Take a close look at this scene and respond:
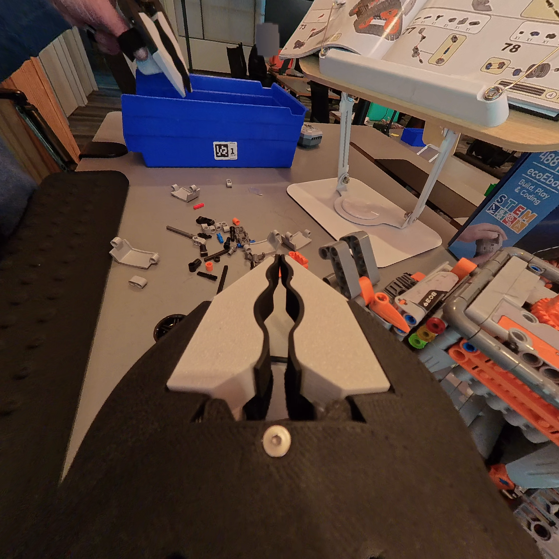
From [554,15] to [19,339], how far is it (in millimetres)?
475

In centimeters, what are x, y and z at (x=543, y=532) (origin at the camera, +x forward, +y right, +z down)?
(10.9, 12.3, 11.8)

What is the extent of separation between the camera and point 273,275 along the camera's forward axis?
12.2 centimetres

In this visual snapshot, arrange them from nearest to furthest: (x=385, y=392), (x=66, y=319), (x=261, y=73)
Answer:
(x=385, y=392)
(x=66, y=319)
(x=261, y=73)

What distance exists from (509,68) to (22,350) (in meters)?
0.43

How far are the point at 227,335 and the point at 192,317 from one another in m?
0.02

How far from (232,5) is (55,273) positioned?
23.470 ft

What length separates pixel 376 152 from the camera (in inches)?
24.04

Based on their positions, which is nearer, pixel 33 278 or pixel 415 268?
pixel 33 278

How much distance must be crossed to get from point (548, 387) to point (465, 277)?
62mm

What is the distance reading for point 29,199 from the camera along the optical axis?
27.3cm

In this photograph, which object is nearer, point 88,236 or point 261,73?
point 88,236

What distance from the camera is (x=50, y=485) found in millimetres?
129

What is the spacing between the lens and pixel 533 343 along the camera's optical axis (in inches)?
3.95

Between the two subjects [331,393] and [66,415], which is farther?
[66,415]

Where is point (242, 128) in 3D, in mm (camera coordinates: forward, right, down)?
(393, -62, -253)

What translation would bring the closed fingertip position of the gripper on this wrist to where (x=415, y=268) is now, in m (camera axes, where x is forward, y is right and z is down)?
(0.156, 0.179, 0.000)

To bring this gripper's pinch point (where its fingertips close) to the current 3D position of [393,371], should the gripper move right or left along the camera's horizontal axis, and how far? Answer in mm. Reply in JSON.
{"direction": "right", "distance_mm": 32}

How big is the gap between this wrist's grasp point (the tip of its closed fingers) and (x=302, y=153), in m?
0.48

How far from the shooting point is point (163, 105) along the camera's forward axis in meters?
0.34

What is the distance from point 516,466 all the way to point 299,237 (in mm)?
266

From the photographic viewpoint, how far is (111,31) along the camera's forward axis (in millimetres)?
342

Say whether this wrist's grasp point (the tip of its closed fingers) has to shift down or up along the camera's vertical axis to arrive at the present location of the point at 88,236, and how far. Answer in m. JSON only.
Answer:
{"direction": "up", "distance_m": 0.030}

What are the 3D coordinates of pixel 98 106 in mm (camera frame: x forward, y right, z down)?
(3694, -2845, -2731)

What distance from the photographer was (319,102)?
7.704 feet

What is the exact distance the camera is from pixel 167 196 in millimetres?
352

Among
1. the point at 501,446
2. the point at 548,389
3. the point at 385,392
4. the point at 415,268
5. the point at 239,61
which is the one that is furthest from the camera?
the point at 239,61
